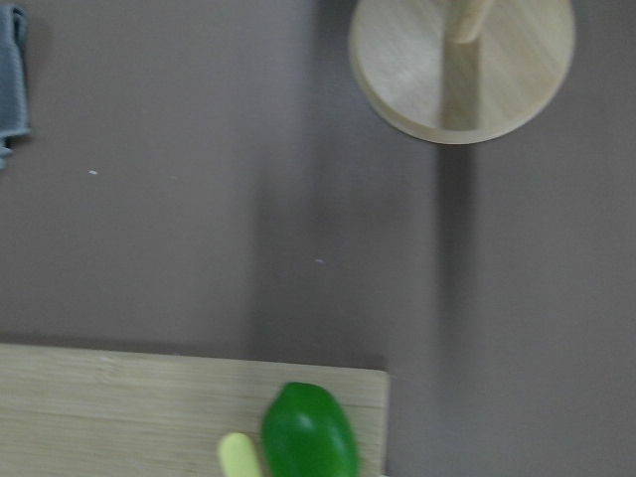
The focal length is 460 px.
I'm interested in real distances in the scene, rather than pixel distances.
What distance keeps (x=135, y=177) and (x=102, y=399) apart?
152 millimetres

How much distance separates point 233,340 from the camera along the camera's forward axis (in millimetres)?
311

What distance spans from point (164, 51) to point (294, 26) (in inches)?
3.84

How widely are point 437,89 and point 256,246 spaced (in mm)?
162

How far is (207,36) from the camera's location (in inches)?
13.30

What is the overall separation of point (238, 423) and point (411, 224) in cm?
17.3

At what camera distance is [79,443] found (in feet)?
0.966

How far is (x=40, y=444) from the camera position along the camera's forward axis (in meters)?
0.296

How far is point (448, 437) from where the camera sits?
300 mm

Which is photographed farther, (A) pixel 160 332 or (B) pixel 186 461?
(A) pixel 160 332

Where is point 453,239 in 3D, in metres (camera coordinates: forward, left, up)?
(0.313, -0.092, -0.002)

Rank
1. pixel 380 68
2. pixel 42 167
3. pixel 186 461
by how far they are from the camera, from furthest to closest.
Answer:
pixel 42 167 > pixel 380 68 > pixel 186 461

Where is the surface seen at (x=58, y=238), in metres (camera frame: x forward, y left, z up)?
(0.327, 0.186, -0.001)

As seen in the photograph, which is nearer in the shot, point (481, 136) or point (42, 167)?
point (481, 136)

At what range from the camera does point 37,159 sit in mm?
334

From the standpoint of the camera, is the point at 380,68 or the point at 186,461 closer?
the point at 186,461

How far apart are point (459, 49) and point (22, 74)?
1.026ft

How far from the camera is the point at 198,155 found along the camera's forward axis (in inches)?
12.92

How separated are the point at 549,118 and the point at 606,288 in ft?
0.400

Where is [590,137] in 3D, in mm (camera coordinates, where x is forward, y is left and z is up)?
(317, -188, 69)

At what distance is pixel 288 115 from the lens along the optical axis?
328mm

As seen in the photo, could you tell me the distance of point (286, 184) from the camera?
323 mm

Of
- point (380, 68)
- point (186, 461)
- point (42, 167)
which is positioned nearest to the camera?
point (186, 461)
